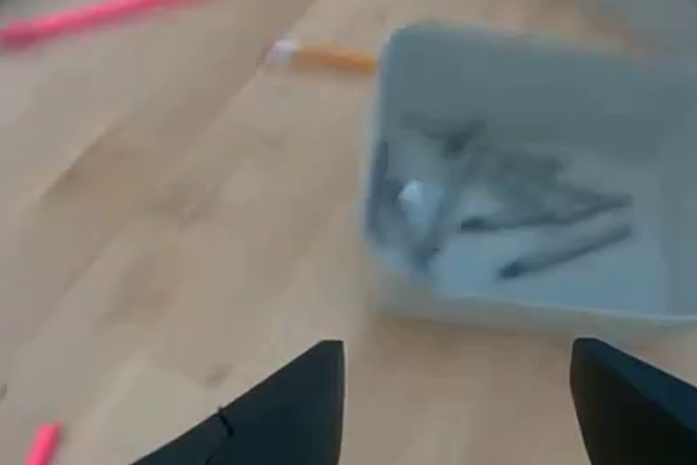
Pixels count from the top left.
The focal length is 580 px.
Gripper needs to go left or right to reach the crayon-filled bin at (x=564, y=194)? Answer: right
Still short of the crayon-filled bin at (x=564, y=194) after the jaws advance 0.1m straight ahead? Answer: yes
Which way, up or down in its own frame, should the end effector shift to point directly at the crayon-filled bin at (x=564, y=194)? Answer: down
